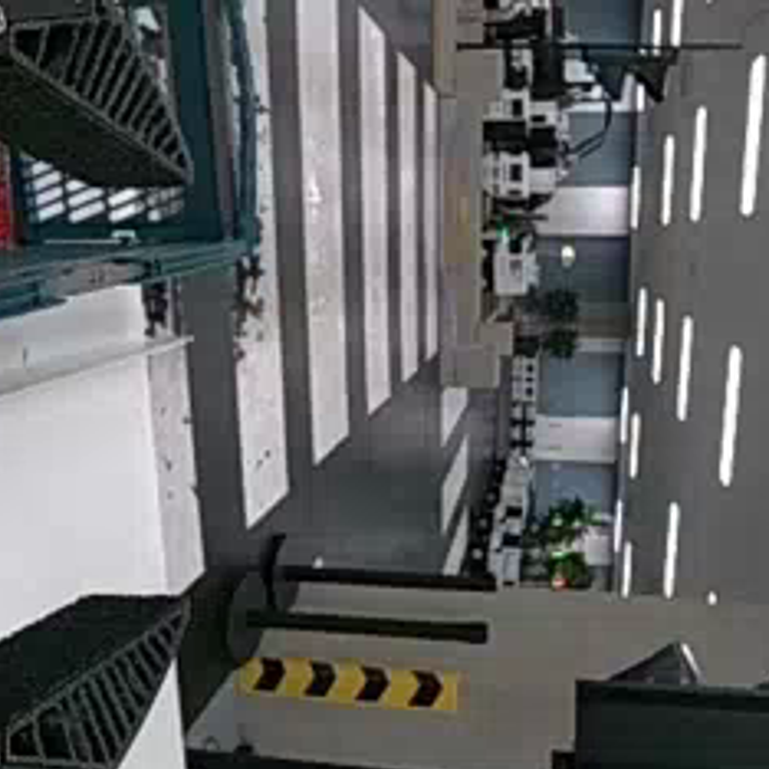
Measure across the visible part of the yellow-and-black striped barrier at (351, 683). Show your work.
Actual span ≈ 77.0 cm
Edges: (241, 674), (457, 693)
Apparent span = √((457 - 241)² + (693 - 674)²) = 217 px
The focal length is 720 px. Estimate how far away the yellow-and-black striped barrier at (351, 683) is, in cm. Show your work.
Depth = focal length × actual span / apparent span = 720 × 77.0 / 217 = 255.5 cm
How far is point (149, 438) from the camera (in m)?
0.61
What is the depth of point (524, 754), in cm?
243.6
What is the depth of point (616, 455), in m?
12.48
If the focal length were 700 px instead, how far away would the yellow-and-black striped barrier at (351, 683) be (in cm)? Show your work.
Depth = focal length × actual span / apparent span = 700 × 77.0 / 217 = 248.4 cm
